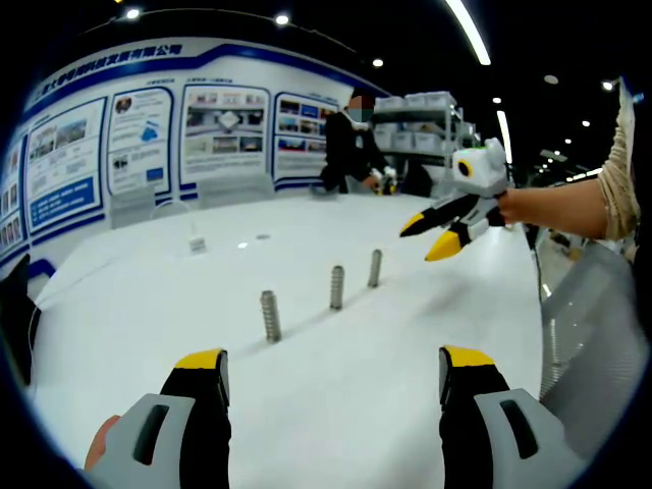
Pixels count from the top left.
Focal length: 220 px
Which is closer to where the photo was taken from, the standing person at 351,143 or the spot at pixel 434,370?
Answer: The spot at pixel 434,370.
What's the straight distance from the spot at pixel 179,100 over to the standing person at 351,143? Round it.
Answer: About 1.67 m.
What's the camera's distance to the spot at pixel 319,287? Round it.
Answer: About 0.31 m.
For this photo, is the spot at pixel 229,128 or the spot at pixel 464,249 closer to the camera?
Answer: The spot at pixel 464,249.
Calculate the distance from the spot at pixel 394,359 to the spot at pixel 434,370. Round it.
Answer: About 0.04 m.
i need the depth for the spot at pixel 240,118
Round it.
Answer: About 1.76 m.
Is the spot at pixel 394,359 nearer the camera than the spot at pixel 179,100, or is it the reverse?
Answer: The spot at pixel 394,359.
